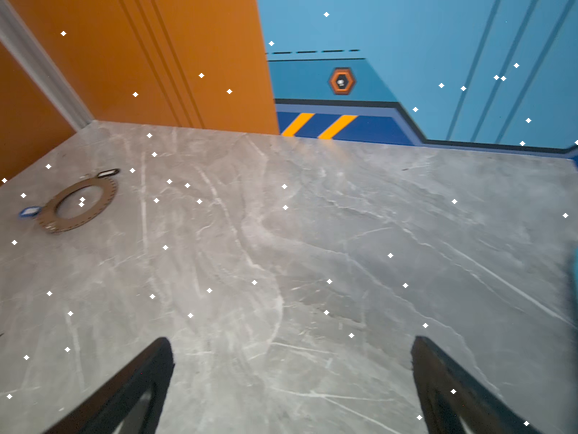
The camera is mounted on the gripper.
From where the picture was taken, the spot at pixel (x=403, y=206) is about 14.5in away.
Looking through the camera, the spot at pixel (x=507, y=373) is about 9.1in away.
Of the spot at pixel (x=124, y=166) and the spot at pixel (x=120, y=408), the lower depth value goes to the spot at pixel (x=120, y=408).
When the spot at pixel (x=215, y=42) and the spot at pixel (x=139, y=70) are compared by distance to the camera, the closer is the spot at pixel (x=215, y=42).
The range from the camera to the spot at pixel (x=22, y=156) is 24.1in.
